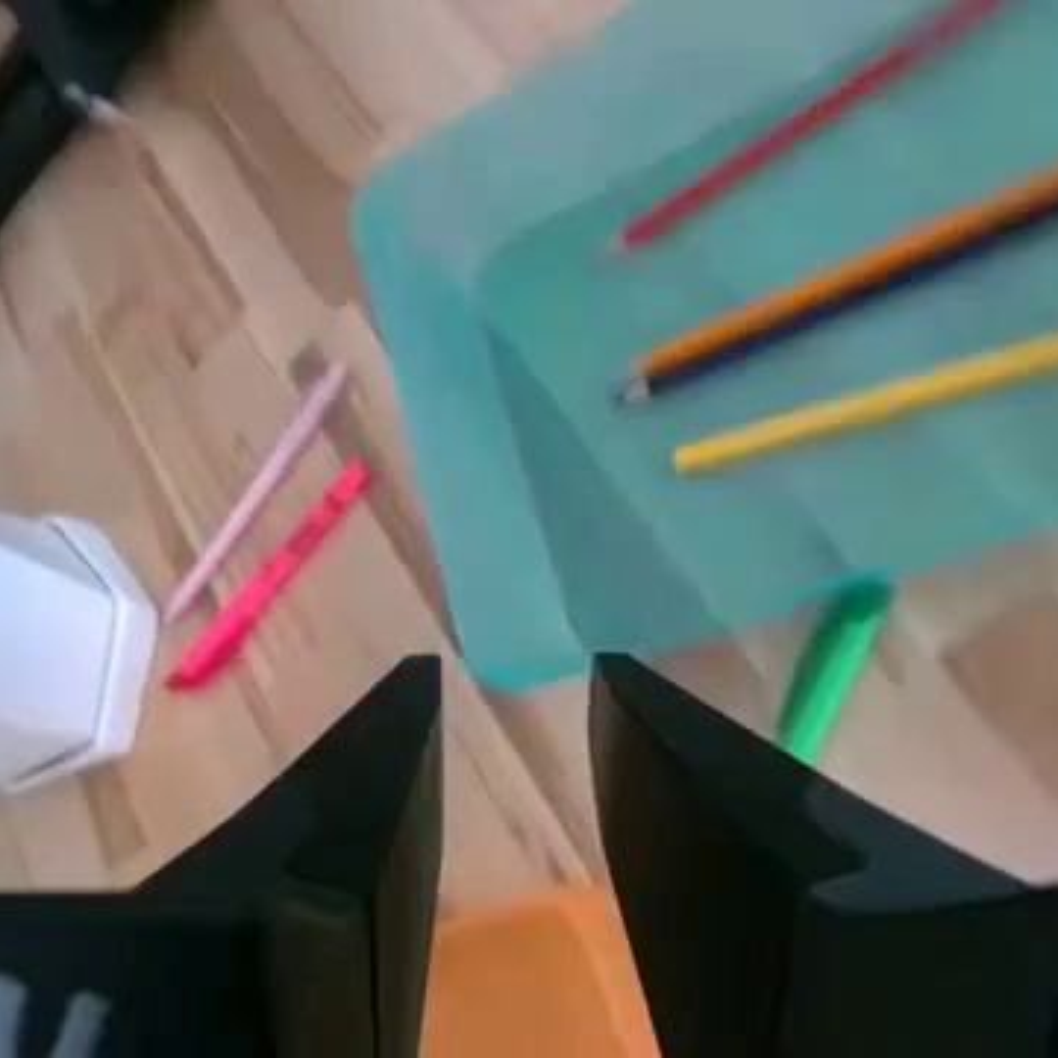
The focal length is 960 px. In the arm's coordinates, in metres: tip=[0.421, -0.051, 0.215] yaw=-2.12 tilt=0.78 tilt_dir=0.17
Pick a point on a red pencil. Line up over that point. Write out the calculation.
Red pencil: pixel (897, 54)
Where the gripper would land: (867, 711)
Gap right in the picture ≈ 0.028 m
Gap up in the picture ≈ 0.212 m
Picture right, in the arm's axes = (cos(yaw), sin(yaw)) = (cos(-2.12), sin(-2.12)) = (-0.522, -0.853)
Picture up, in the arm's axes = (-sin(yaw), cos(yaw)) = (0.853, -0.522)
Move = gap right × picture right + gap up × picture up = 0.028 × (-0.522, -0.853) + 0.212 × (0.853, -0.522) = (0.166, -0.135) m
New position = tip + move = (0.421, -0.051) + (0.166, -0.135) = (0.587, -0.186) m
Length of the move = √(0.166² + (-0.135)²) = 0.214 m
Lined up before moving (within 0.02 m)? 0.214 ≥ 0.02, so no
